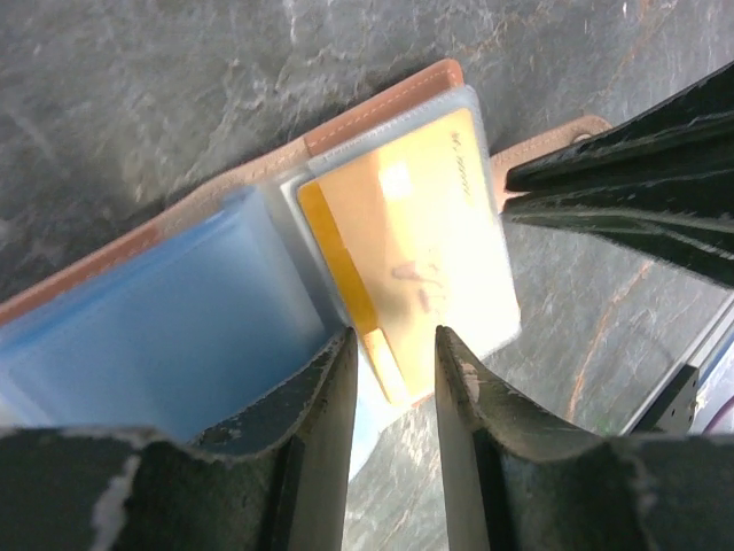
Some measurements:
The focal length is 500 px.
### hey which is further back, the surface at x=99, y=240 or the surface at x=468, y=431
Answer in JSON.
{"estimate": "surface at x=99, y=240"}

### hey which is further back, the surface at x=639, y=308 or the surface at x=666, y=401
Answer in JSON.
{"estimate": "surface at x=666, y=401"}

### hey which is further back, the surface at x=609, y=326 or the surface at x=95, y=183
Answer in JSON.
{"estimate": "surface at x=609, y=326"}

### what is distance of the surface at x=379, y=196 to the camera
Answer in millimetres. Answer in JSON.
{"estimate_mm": 141}

